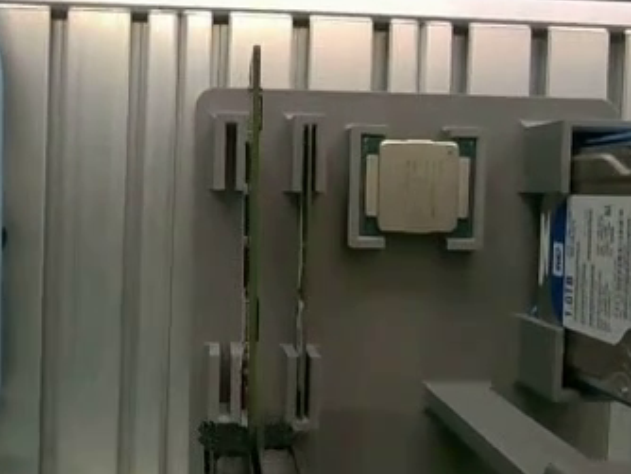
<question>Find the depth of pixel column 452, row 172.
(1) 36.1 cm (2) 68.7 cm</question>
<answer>1</answer>
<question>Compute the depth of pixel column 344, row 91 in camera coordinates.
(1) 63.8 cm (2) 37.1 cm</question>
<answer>2</answer>
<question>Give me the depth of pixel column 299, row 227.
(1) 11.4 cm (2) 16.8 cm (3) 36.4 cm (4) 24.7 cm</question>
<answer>3</answer>
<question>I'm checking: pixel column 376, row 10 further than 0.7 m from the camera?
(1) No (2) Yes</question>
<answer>1</answer>
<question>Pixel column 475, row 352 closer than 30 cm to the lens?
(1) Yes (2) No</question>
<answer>2</answer>
